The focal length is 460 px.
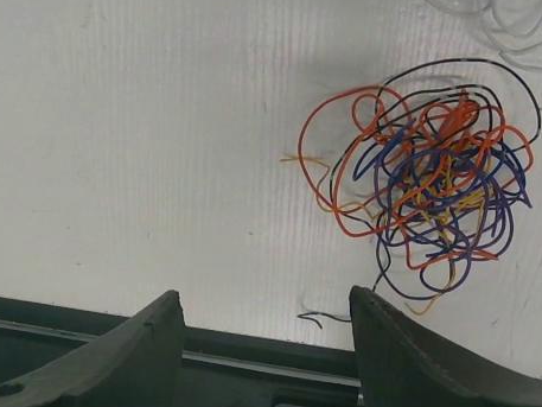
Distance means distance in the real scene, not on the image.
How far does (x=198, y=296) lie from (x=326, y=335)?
0.322 feet

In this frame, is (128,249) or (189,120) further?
(128,249)

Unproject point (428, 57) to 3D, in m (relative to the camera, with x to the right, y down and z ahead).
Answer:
(0.087, -0.080, 0.262)

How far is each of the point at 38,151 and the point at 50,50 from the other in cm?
6.7

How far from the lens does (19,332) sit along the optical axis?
373 mm

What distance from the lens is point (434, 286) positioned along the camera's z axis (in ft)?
1.001

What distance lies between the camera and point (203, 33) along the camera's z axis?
276 mm

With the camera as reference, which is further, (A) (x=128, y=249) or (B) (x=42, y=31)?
(A) (x=128, y=249)

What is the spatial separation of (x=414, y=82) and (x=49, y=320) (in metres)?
0.324

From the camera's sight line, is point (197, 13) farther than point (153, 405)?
Yes

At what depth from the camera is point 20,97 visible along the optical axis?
30.6 cm

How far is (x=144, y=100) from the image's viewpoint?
11.58 inches

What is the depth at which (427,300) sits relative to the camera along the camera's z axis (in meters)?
0.310

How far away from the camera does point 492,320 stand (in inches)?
12.13

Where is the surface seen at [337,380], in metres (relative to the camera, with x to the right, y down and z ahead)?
(0.051, 0.136, 0.345)

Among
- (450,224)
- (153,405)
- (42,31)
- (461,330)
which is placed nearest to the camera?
(153,405)

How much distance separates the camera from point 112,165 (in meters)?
0.312

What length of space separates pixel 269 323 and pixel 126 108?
0.177 m

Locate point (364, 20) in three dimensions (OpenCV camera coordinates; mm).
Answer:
(51, -100, 261)

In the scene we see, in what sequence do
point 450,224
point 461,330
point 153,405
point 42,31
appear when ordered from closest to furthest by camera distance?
point 153,405
point 450,224
point 42,31
point 461,330

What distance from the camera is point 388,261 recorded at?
304 millimetres

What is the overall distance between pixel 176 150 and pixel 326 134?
9.7cm

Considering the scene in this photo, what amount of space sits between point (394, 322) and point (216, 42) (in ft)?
0.709
